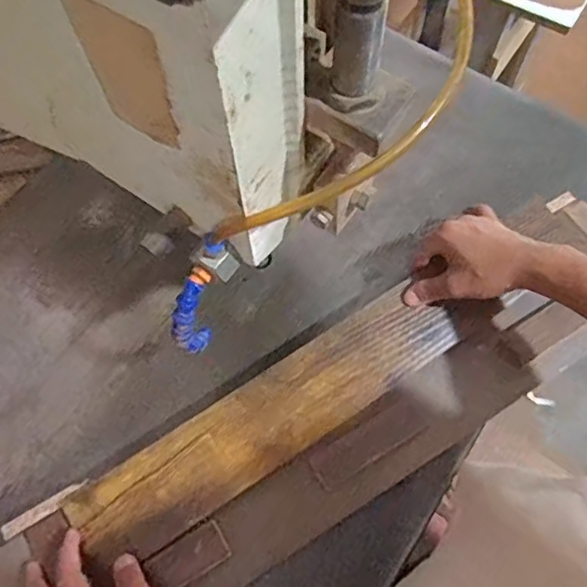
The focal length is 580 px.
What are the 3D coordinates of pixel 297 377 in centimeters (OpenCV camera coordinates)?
(0.4, 7.9, 56.1)

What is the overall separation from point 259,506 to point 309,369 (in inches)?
5.16

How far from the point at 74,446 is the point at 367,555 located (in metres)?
0.301

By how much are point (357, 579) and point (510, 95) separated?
23.63 inches

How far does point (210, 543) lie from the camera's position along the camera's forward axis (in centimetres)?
52.5

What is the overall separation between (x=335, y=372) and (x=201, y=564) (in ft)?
0.672

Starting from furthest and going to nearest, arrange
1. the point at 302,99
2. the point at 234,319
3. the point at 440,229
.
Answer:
1. the point at 234,319
2. the point at 440,229
3. the point at 302,99

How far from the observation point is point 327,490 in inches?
21.99

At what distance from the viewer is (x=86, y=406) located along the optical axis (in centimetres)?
60.3

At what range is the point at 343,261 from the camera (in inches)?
26.49

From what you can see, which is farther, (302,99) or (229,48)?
(302,99)

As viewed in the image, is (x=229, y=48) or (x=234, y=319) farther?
(x=234, y=319)

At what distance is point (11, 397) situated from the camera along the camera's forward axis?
600 mm

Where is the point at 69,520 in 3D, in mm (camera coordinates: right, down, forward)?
(-194, 196, 516)

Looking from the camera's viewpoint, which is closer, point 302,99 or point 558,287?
point 302,99

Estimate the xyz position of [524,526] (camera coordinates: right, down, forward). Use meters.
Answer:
(0.147, 0.147, 0.381)

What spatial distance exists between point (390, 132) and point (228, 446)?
0.335 metres

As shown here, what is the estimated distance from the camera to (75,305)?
0.639 metres

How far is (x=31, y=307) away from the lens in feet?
2.086

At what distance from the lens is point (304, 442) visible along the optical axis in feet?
1.805

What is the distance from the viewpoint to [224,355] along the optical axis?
616 mm

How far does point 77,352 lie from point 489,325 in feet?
1.424

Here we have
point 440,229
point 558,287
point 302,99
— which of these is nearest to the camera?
point 302,99
